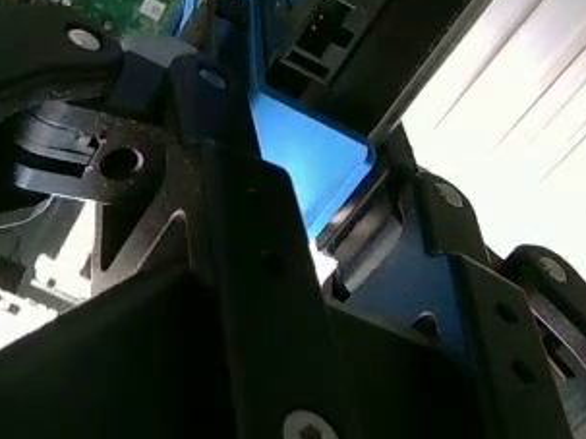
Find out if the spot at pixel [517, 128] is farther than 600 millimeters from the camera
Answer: No.
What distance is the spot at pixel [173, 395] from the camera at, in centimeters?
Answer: Approx. 7.2 centimeters.
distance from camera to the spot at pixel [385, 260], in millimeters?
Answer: Approx. 125 millimeters.
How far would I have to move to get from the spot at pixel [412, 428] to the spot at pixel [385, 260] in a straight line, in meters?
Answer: Approx. 0.043 meters.
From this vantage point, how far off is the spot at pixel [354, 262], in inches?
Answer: Approx. 5.2 inches.
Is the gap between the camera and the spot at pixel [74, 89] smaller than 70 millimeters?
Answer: No.
